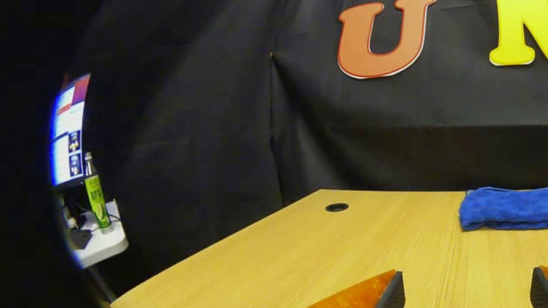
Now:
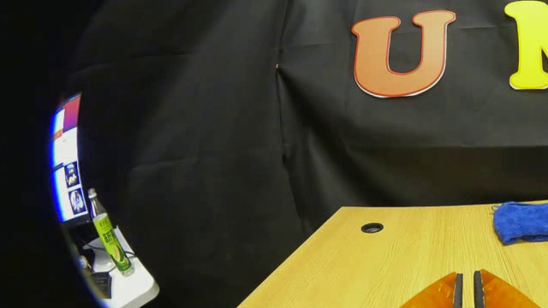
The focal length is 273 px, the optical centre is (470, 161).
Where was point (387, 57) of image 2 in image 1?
[368, 40]
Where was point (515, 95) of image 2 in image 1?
[497, 72]
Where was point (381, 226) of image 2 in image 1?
[346, 206]
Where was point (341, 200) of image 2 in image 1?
[322, 183]
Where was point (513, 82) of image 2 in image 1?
[493, 58]
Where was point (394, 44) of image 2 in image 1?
[376, 27]
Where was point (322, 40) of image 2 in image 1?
[312, 29]
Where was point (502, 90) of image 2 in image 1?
[482, 67]
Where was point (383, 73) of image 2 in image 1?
[363, 55]
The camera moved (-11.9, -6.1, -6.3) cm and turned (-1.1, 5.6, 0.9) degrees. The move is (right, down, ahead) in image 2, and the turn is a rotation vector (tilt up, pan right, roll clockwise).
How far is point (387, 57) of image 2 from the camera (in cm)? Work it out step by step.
Same point in image 1: (368, 40)
Lens distortion: too large to triangulate
Depth ≈ 68.1 cm
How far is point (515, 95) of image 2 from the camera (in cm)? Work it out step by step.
Same point in image 1: (497, 72)
Lens distortion: too large to triangulate
Depth ≈ 67.9 cm
